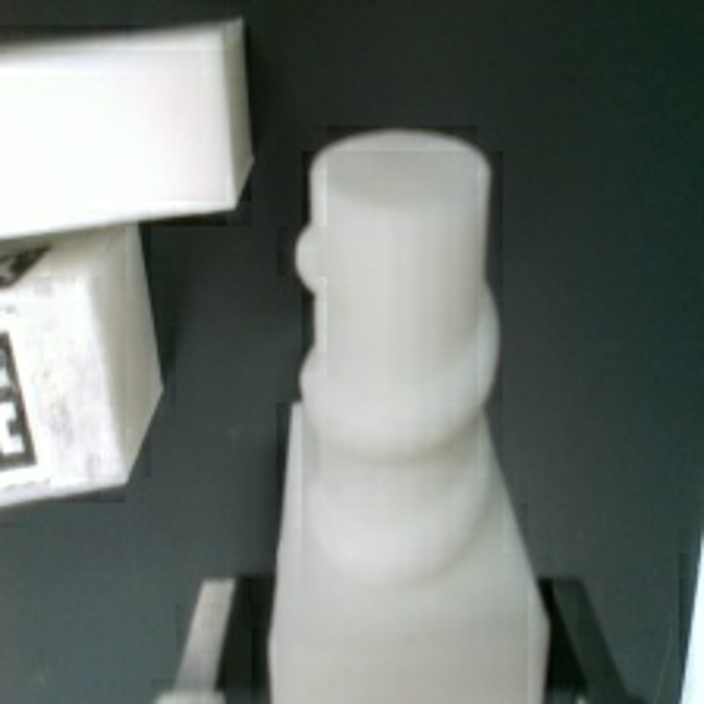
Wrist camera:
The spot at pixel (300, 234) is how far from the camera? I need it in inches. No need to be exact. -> 6 inches.
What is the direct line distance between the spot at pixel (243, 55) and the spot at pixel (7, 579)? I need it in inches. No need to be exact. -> 5 inches.
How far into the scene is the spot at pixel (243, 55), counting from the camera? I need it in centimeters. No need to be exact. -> 13 centimeters.
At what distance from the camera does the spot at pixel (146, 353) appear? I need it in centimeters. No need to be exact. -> 14 centimeters.
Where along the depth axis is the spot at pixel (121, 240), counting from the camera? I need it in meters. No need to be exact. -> 0.12 meters.
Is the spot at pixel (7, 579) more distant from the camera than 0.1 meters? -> Yes.
